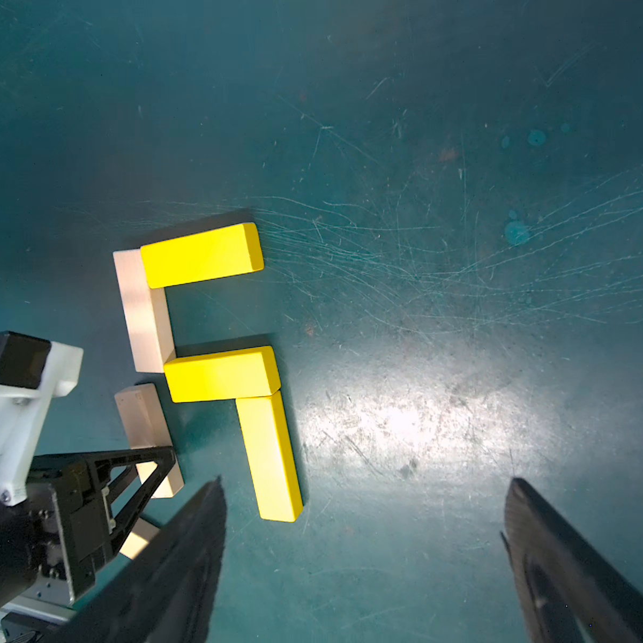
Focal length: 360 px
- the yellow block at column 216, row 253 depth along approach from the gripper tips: 0.166 m
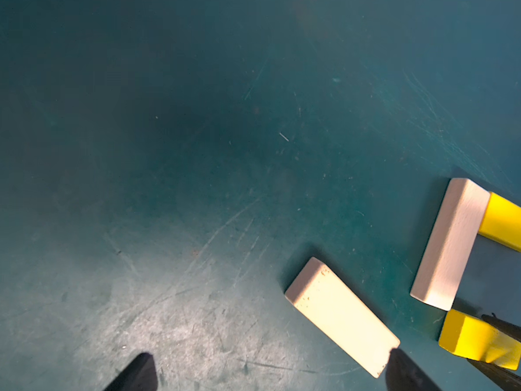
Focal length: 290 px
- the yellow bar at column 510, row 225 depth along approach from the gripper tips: 0.123 m
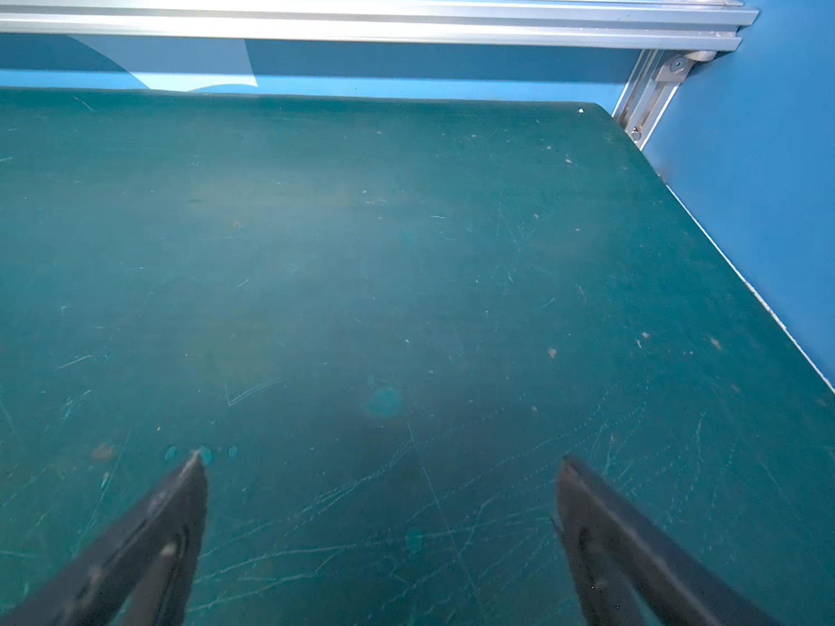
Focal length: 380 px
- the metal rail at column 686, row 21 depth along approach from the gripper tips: 0.330 m
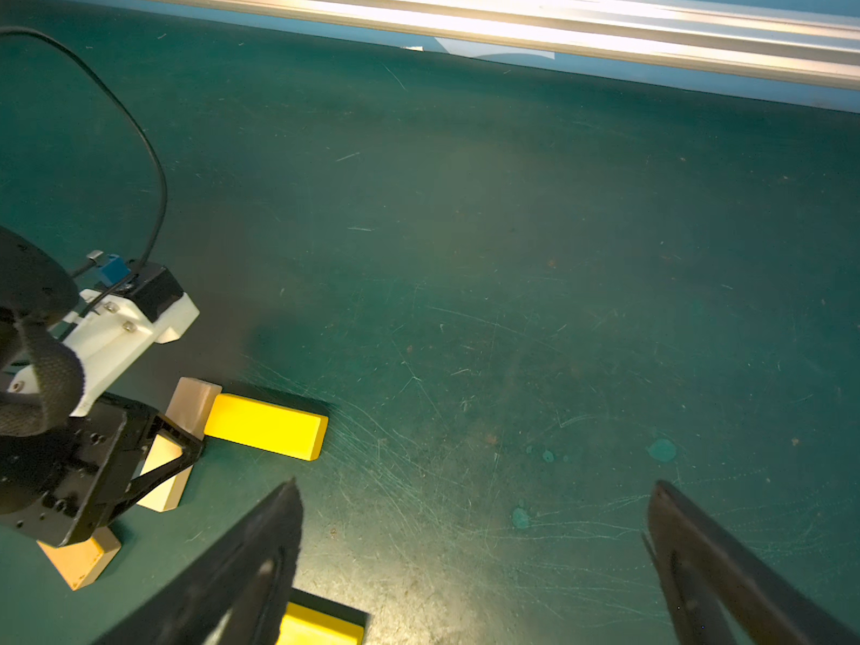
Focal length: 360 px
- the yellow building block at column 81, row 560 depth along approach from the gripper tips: 0.099 m
